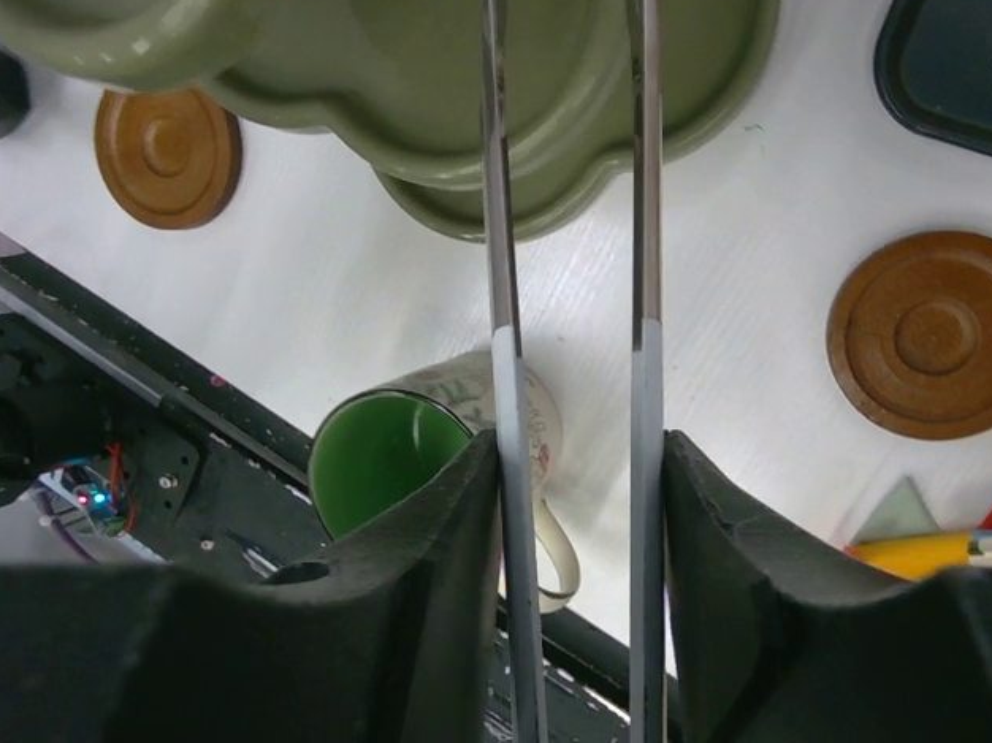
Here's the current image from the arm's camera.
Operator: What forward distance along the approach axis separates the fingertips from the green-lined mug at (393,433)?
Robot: 144 millimeters
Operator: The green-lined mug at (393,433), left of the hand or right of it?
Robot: Left
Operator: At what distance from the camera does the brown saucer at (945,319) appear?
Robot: 352 millimeters
